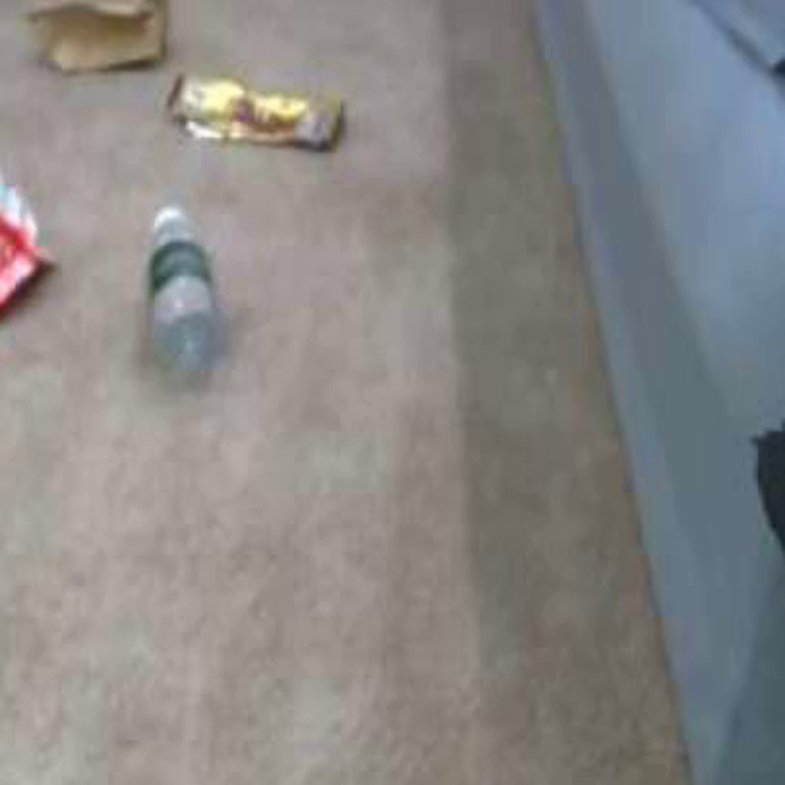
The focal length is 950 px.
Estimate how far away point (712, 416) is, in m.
0.496
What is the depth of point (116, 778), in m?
0.545
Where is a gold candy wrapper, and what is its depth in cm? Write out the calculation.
Position in the image: (219, 111)
Edges: (168, 100), (342, 129)
Size in pixels = sqrt((342 - 168)^2 + (129 - 100)^2) = 176 px
Real size ≈ 21.0 cm
Depth = focal length * real size / size in pixels = 950 * 21.0 / 176 = 113.4 cm
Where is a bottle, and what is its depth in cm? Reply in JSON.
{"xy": [180, 285], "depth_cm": 76.4}
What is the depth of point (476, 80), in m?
1.167
